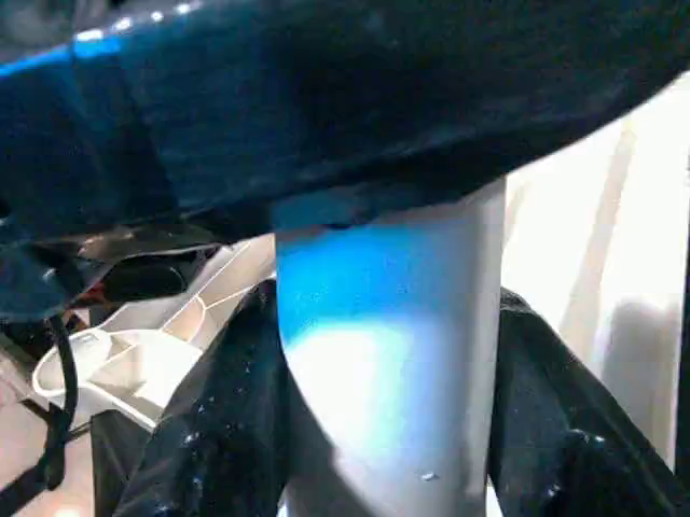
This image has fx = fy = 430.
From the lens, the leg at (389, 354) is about 72 millimetres away.
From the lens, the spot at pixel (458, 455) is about 79 millimetres away.
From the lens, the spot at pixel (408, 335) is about 71 millimetres away.
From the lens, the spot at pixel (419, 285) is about 69 millimetres away.
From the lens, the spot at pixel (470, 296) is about 73 millimetres away.
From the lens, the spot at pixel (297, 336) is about 77 millimetres away.
